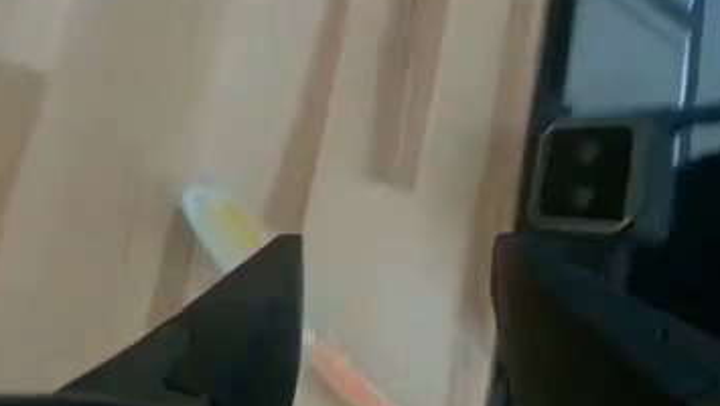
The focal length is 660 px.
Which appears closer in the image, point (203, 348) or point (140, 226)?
point (203, 348)

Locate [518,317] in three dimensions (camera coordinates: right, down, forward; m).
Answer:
(0.022, 0.016, 0.095)

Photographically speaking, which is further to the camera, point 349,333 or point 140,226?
point 349,333

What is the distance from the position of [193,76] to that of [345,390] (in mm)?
116

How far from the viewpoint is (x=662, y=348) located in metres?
0.069

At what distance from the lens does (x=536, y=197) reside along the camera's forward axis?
10.53 inches

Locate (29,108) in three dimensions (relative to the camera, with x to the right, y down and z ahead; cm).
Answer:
(-8.9, -2.5, 17.2)

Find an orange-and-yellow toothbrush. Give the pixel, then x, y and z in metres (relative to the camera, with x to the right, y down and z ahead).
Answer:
[349,382], at (-0.004, 0.061, 0.230)

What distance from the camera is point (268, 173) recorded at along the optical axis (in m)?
0.213

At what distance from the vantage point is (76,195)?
179 millimetres

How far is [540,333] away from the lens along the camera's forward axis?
0.088 m

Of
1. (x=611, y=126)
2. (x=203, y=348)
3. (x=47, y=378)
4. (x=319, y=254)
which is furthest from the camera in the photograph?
(x=611, y=126)

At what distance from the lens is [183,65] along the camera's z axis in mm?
196

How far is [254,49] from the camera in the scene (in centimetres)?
21.0

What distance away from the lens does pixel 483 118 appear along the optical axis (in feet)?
0.880

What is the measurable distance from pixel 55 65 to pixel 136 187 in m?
0.040

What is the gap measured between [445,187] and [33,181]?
0.146 meters

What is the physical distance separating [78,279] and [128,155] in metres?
0.037
